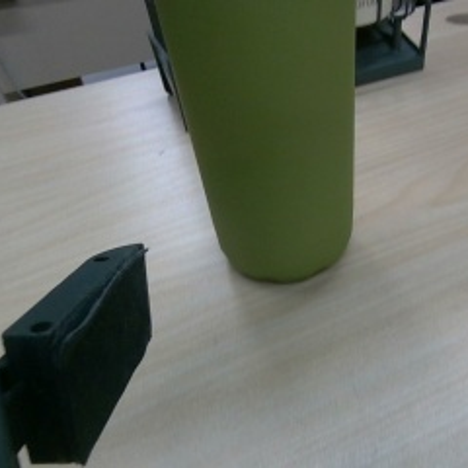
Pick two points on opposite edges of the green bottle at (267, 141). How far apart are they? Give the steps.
Physical size ≈ 6.6 cm
Opposite edges: (192, 141), (351, 141)
Size in pixels = 351 - 192 = 159 px
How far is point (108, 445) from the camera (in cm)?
15.4
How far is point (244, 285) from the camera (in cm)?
20.9
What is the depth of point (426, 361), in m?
0.168
